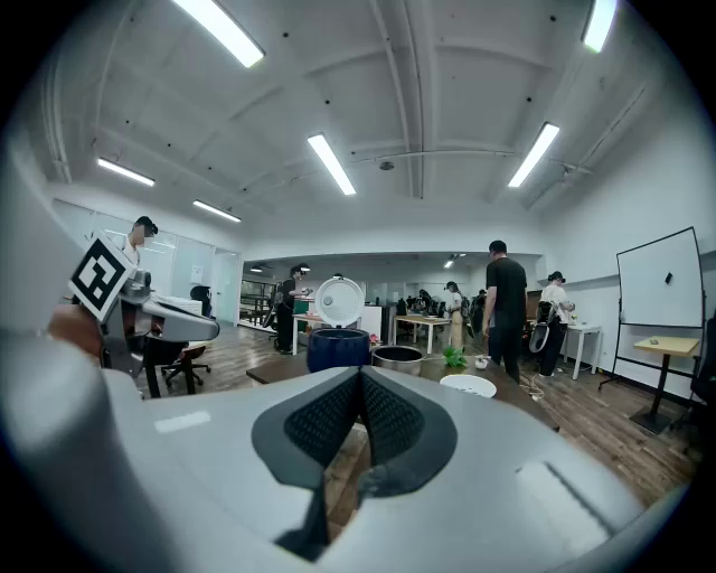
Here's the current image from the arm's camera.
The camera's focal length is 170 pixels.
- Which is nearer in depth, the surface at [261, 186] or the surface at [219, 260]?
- the surface at [261, 186]
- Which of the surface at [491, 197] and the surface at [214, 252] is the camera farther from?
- the surface at [214, 252]
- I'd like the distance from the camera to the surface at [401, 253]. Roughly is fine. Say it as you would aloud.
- eleven feet
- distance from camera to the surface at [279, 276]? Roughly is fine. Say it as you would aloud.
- eighteen feet
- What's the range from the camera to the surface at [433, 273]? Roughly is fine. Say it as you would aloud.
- sixteen feet
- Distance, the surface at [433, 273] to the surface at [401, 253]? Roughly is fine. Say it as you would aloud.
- seven feet
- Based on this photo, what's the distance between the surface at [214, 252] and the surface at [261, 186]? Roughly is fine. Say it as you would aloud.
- eight feet
